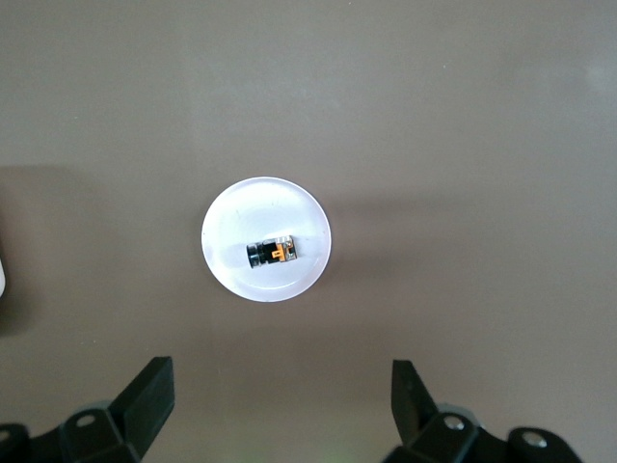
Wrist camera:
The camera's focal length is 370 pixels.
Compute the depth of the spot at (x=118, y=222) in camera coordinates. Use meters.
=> Approximately 0.544 meters.
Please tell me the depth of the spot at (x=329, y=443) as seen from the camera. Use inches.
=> Depth: 24.9 inches.
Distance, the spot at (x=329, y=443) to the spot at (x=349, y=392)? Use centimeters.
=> Straight line: 10.5 centimeters.
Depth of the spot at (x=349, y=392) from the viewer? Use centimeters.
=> About 61.1 centimeters from the camera.
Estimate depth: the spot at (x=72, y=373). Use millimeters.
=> Depth: 599 millimeters.
